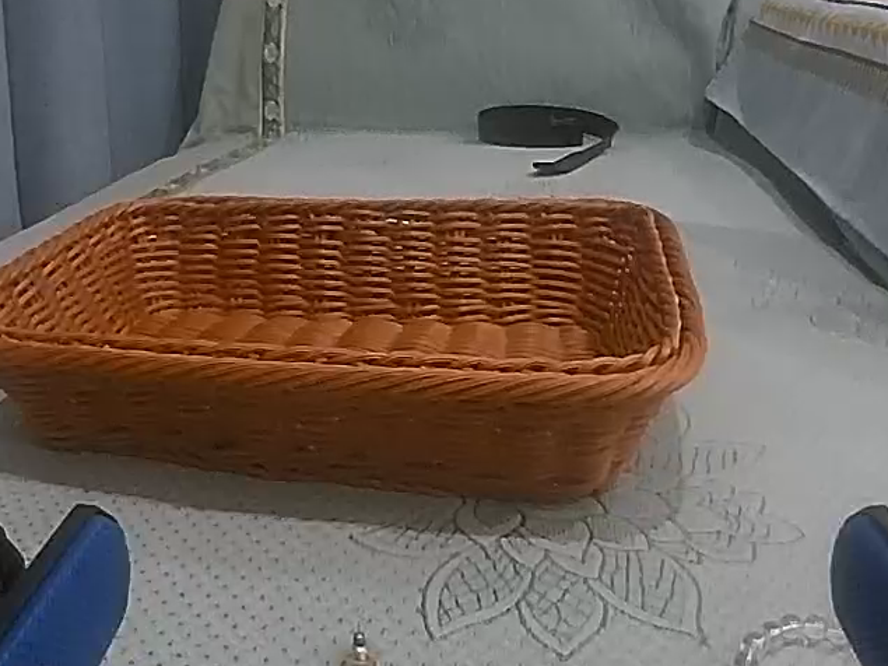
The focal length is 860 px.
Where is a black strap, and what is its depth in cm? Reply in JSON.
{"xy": [543, 129], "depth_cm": 108.4}
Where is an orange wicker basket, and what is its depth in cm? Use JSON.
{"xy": [301, 305], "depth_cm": 43.0}
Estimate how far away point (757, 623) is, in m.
0.230
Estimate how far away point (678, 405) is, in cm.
36.6
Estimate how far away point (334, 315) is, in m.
0.424
